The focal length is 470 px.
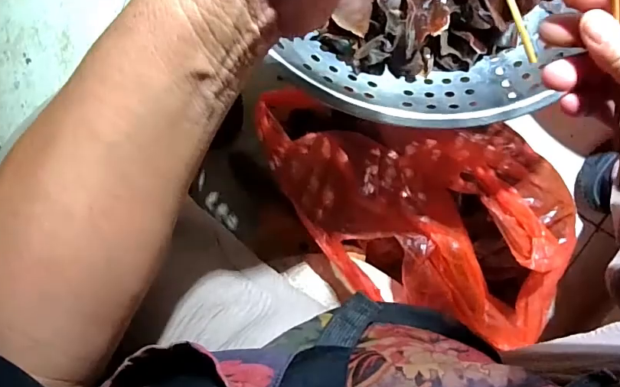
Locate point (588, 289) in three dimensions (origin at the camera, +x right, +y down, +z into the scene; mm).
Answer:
(439, 156, 647)

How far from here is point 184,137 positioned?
18.3 centimetres

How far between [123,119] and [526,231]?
40.2 cm

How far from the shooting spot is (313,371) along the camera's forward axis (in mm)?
193

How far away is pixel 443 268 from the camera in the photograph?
47.6 cm

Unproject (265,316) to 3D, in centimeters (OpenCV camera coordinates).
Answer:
(-3.9, 10.2, 38.4)

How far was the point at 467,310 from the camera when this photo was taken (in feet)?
1.608

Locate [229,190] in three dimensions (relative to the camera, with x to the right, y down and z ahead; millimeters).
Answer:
(-119, -4, 689)

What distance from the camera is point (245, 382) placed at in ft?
0.599

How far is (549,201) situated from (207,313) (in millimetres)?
359

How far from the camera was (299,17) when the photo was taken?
0.184 metres

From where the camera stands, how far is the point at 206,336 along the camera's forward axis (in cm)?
32.0

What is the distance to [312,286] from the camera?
0.495 meters

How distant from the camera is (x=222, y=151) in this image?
67.4 cm
